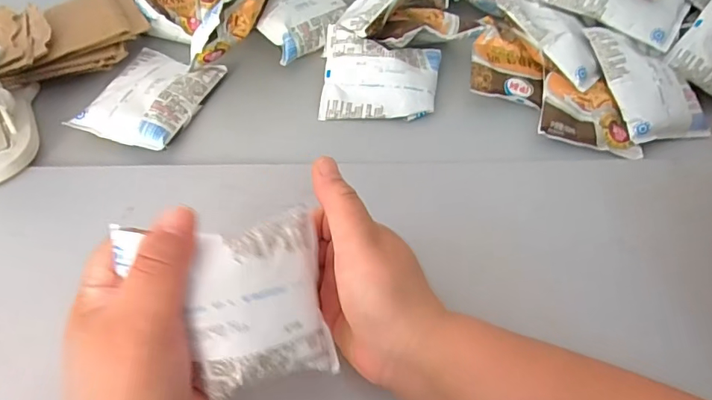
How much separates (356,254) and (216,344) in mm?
86

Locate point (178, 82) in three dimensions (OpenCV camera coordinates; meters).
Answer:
(-0.171, -0.113, 0.471)

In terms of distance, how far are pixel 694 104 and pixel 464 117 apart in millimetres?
220

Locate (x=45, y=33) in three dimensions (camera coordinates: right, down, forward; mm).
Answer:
(-303, -162, 477)

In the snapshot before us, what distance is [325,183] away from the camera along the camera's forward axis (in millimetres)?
292

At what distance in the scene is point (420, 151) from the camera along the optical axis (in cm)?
49.2

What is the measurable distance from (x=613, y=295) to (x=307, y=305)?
0.24m

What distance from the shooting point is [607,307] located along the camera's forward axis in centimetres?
36.6

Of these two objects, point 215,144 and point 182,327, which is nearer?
point 182,327

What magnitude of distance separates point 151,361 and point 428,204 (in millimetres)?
270

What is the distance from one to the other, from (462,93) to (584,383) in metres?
0.31

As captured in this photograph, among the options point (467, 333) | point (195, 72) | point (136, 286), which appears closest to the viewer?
point (136, 286)

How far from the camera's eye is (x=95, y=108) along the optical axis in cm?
44.6

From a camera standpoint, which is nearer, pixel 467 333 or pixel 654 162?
pixel 467 333

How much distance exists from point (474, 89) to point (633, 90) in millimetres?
148

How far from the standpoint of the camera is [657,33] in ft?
1.59

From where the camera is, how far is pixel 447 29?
1.682 ft

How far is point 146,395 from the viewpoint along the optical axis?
8.77 inches

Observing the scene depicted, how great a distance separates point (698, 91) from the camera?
490 mm

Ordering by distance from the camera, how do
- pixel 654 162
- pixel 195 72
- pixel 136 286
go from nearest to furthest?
1. pixel 136 286
2. pixel 654 162
3. pixel 195 72

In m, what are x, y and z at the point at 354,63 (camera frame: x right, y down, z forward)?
(-0.001, -0.134, 0.480)

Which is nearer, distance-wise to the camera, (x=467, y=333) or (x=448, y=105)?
(x=467, y=333)

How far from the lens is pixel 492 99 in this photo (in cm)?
48.2
